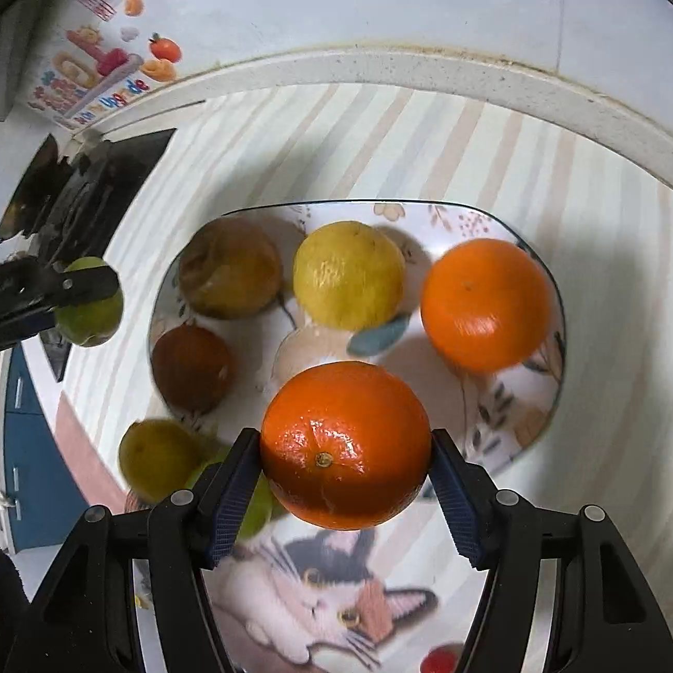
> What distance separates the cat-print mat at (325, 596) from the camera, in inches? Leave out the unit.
7
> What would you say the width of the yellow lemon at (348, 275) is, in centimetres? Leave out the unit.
5
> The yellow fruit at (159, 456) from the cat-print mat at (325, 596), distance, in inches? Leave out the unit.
6
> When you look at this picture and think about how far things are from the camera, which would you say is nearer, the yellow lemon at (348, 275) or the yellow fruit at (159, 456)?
yellow lemon
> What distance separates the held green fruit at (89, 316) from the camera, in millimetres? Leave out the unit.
137
